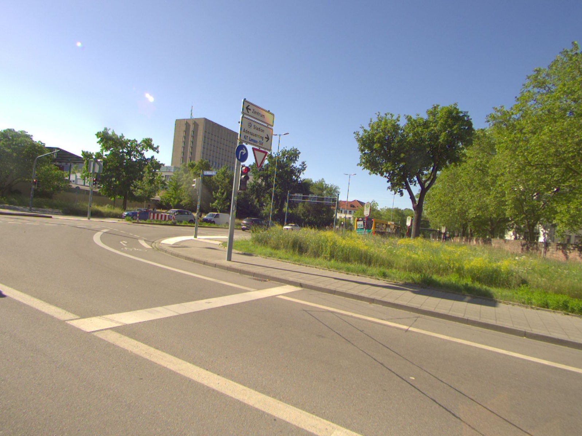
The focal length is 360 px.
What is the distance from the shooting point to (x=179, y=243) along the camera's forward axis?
16238 millimetres

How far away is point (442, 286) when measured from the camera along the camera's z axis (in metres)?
11.1

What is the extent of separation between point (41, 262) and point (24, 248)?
7.14 ft

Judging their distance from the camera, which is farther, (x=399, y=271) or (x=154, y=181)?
(x=154, y=181)

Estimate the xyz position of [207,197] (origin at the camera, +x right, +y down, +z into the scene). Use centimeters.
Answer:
(-1604, -372, 6792)

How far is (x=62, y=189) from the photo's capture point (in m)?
48.6

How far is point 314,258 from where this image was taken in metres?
14.4

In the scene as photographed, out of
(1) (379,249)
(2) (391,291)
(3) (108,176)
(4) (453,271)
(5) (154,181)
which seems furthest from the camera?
(5) (154,181)

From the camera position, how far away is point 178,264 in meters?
10.8

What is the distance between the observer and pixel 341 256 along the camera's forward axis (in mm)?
14017

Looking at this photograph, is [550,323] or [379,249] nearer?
[550,323]

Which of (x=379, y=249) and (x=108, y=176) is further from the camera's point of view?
(x=108, y=176)

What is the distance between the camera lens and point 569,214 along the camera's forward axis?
2968cm

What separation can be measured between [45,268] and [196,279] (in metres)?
3.26

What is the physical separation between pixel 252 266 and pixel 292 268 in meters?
1.39

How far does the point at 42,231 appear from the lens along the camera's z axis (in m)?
14.2

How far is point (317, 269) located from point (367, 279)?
1812 millimetres

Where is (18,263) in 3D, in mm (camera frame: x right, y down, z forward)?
(-5982, 971, 7508)

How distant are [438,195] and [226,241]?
147 ft

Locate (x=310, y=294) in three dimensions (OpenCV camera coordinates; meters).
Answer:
(0.45, 1.79, 8.67)

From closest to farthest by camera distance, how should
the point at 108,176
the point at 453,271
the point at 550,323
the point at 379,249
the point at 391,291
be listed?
the point at 550,323 → the point at 391,291 → the point at 453,271 → the point at 379,249 → the point at 108,176

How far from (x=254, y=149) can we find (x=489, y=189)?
3748cm

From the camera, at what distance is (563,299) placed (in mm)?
9582
